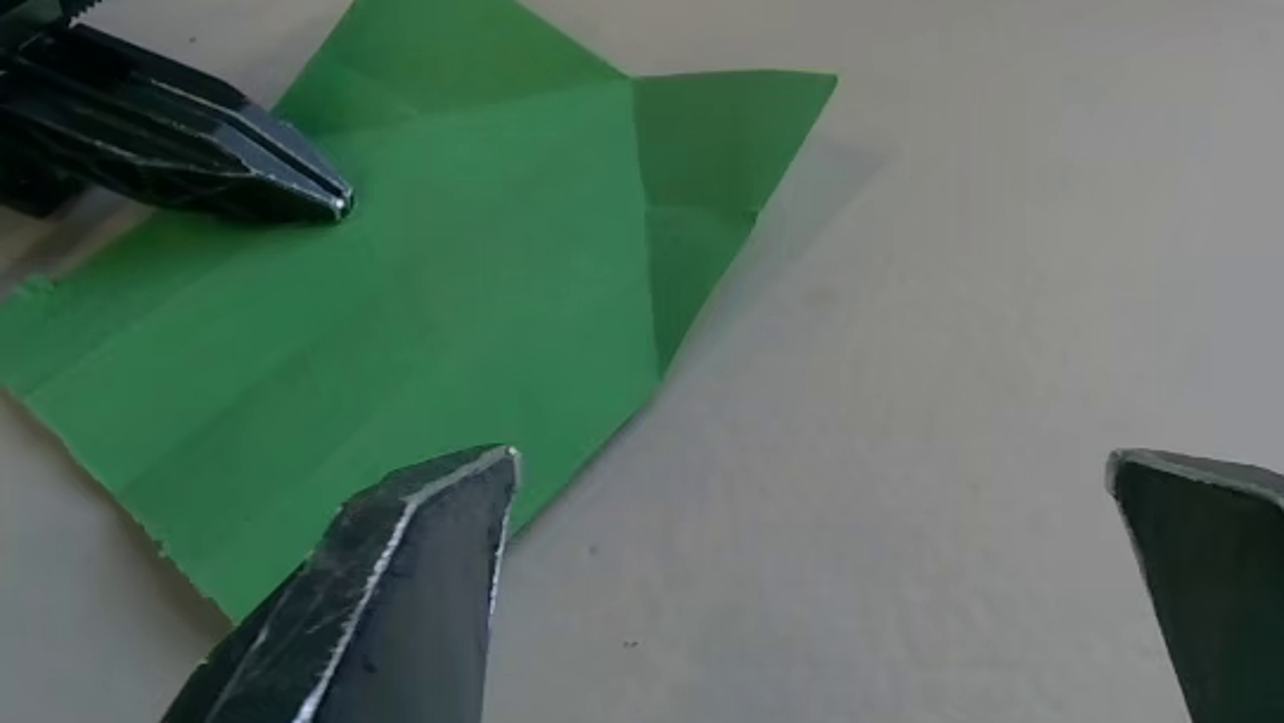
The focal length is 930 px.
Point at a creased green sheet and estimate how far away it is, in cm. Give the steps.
Pixel: (546, 228)
Opposite edges: (143, 525), (634, 79)
Apparent span = sqrt((634 - 143)^2 + (525 - 79)^2) = 663 px
Actual span ≈ 13.4 cm
Depth = focal length * actual span / apparent span = 930 * 13.4 / 663 = 18.8 cm
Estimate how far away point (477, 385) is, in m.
0.170
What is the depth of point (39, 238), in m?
0.211
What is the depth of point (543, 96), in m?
0.215
